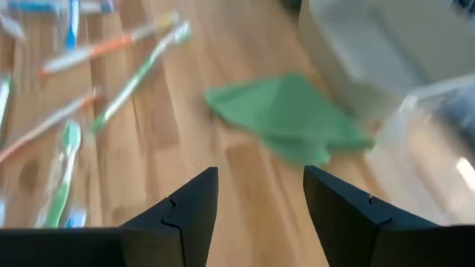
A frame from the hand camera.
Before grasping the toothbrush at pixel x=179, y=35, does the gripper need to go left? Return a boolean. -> true
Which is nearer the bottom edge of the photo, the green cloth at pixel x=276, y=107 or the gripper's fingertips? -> the gripper's fingertips
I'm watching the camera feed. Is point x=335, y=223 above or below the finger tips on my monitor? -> below
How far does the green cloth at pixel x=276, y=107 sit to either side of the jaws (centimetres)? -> right: 2.8 centimetres
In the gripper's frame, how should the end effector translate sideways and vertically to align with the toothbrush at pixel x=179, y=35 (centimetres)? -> left: 9.5 centimetres / up: 6.6 centimetres
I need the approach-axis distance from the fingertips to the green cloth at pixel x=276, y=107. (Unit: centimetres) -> 17.5 centimetres
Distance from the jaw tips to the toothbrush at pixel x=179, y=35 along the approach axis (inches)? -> 9.7 inches
